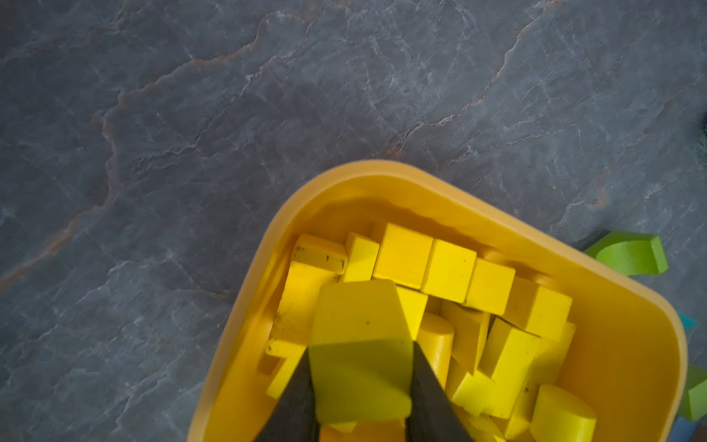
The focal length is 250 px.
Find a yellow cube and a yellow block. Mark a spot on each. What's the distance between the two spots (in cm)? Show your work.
Yellow cube: at (450, 264), depth ≈ 14.4 cm
Yellow block: at (538, 307), depth ≈ 15.9 cm
Difference across the image ≈ 6.9 cm
Depth difference = 15.9 - 14.4 = 1.5 cm
Distance = √(difference across the image² + depth difference²) = √(6.9² + 1.5²) = 7.1 cm
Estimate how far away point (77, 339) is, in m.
0.141
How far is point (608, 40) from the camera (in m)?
0.197
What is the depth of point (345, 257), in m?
0.132
